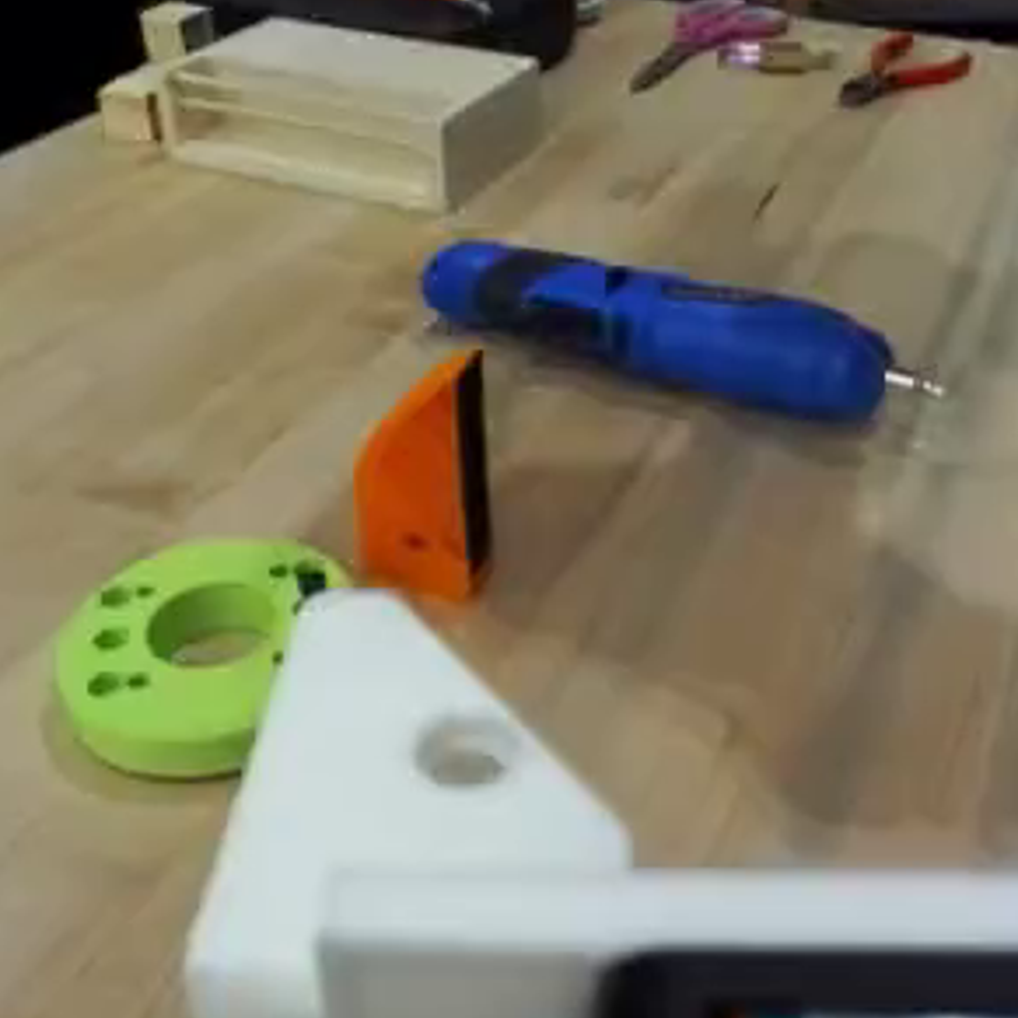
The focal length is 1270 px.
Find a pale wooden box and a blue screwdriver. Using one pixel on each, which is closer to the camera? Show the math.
Pale wooden box: at (337, 110), depth ≈ 68.3 cm
Blue screwdriver: at (662, 334), depth ≈ 51.0 cm
Depths: 51.0 < 68.3
Closer: blue screwdriver
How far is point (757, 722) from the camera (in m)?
0.38
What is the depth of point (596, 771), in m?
0.36
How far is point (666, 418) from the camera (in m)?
0.52
